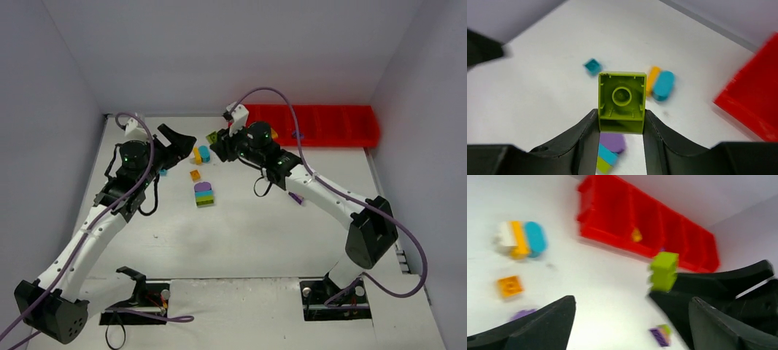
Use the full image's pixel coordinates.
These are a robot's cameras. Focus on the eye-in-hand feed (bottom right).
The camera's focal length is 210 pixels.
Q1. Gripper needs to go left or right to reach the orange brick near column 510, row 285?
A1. left

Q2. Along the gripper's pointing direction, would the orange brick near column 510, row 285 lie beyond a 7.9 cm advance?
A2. yes

